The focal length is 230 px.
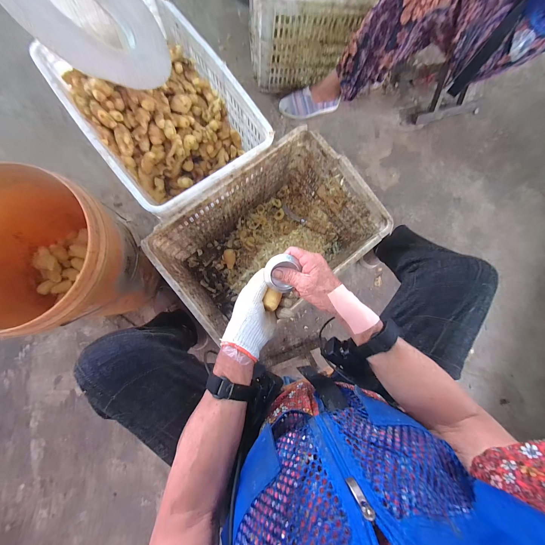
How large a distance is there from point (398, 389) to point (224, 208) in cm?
56.5

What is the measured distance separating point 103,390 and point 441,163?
1.275 metres

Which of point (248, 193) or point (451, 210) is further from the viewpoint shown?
point (451, 210)

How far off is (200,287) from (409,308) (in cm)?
56.3

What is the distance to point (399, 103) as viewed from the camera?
3.215 feet

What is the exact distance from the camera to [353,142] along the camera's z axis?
0.919 m

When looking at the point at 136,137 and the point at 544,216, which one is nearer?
the point at 136,137

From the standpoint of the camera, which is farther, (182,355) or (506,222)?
(506,222)

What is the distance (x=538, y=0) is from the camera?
550 millimetres

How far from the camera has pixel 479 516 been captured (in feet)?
0.622

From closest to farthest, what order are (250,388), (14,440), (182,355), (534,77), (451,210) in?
(250,388) → (182,355) → (14,440) → (451,210) → (534,77)

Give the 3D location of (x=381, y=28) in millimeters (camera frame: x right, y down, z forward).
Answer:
(282, -630, 590)

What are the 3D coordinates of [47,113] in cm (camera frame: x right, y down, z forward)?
(-77.6, -54.8, 78.8)

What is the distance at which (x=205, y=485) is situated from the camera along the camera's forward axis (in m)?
0.274

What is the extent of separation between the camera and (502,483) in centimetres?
20.2

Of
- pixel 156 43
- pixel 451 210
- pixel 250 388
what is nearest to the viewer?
pixel 250 388

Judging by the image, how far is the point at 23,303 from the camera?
1.894 ft

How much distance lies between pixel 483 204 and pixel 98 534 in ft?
5.810

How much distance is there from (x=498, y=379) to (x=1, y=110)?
2077 mm

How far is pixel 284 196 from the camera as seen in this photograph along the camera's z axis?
834 millimetres

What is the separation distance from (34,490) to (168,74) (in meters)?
1.211

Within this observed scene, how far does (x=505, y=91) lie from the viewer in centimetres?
97.6

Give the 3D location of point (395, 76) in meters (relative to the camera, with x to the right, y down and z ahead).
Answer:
(0.514, -0.818, 0.955)
